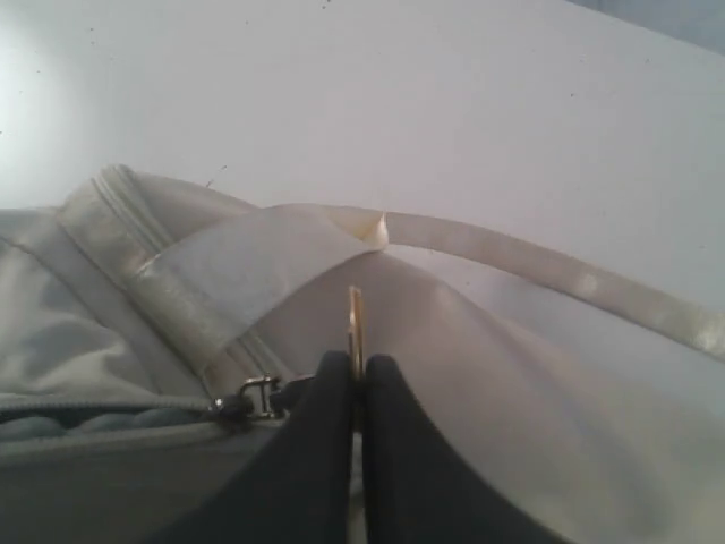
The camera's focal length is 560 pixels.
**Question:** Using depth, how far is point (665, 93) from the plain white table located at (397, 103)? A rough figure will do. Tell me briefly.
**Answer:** Approximately 15 centimeters.

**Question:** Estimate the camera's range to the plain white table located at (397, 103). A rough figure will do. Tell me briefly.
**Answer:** 36 centimeters.

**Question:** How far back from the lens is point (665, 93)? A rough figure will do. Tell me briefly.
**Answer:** About 32 centimeters from the camera.

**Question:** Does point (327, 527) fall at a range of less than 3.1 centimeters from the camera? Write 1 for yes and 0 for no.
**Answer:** 0

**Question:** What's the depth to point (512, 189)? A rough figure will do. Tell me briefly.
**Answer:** The camera is 31 centimeters from point (512, 189).

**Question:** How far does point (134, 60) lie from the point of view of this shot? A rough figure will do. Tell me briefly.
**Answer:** 44 centimeters, roughly.

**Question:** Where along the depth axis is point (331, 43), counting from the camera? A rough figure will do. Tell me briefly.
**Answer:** About 40 centimeters from the camera.

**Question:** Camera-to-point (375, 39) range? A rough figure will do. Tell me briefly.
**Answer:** Estimated at 39 centimeters.

